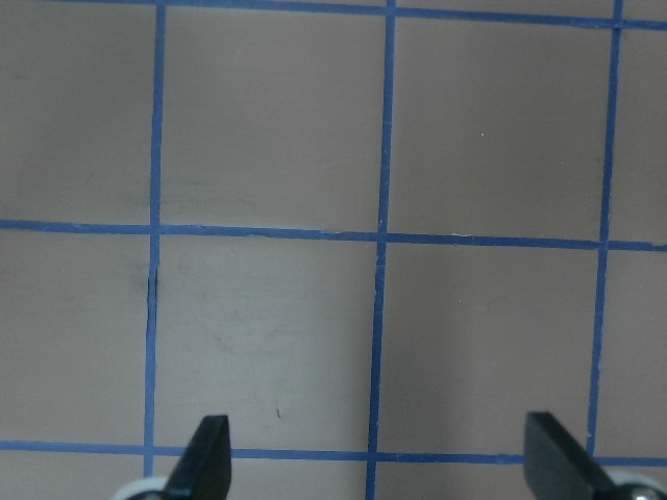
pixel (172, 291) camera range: 51.2 centimeters.
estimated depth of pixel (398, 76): 51.0 centimeters.
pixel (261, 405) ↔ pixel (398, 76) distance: 38.1 centimeters.
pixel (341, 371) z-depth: 51.9 centimeters.
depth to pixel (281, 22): 50.6 centimeters.
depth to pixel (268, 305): 51.5 centimeters.
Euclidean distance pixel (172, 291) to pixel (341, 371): 19.9 centimeters.
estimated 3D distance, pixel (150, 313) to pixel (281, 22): 33.7 centimeters.
